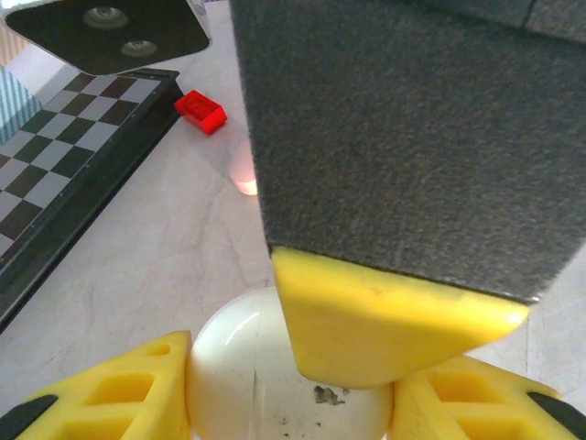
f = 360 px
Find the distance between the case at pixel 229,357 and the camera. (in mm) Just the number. 76
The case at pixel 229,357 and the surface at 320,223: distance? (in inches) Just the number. 1.8
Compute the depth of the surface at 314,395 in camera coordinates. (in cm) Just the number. 7.3
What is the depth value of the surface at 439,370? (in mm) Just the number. 69
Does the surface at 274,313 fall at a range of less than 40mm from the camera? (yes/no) No.
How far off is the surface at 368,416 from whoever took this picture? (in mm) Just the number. 73
